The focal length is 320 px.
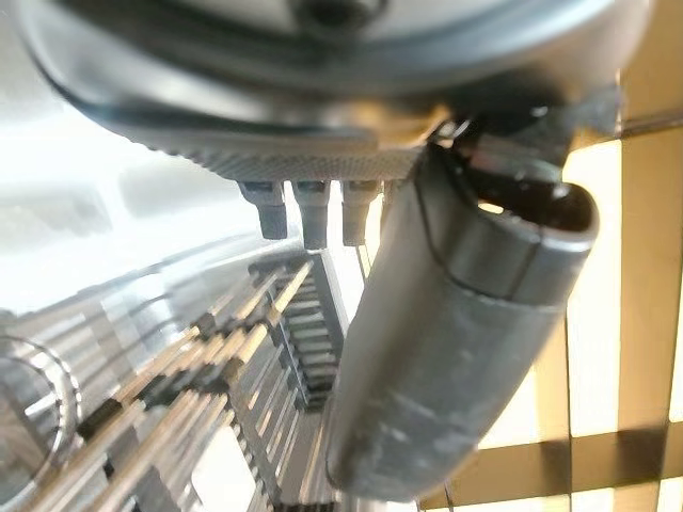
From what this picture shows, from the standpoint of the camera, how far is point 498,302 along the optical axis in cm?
4.5

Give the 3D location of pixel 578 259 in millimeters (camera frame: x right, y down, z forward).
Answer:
(29, -2, 42)

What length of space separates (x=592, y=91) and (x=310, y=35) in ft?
0.134

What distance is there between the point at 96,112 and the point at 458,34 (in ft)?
0.187

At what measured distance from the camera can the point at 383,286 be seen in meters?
0.057

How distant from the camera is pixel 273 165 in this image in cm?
7.6

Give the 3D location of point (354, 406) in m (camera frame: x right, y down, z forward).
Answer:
(0.000, 0.027, 0.063)

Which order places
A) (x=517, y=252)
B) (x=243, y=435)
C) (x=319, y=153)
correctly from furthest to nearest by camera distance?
1. (x=243, y=435)
2. (x=319, y=153)
3. (x=517, y=252)

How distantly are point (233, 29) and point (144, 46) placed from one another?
0.040 ft

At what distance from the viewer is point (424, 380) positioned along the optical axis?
0.173 ft

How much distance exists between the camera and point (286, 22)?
4.1 centimetres

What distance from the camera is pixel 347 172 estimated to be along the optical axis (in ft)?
0.269

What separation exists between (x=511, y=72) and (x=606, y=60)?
14 millimetres

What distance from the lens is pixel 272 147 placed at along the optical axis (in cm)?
6.1

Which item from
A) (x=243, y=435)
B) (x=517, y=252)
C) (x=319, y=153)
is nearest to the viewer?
(x=517, y=252)

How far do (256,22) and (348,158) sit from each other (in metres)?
0.033

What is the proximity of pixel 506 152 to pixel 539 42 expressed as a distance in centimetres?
1.4

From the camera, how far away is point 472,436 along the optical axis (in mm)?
57

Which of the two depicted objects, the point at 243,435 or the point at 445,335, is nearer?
the point at 445,335

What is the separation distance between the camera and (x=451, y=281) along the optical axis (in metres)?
0.045

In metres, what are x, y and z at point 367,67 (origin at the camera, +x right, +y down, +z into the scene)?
(0.002, -0.027, 0.043)

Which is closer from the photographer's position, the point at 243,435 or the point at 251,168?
the point at 251,168
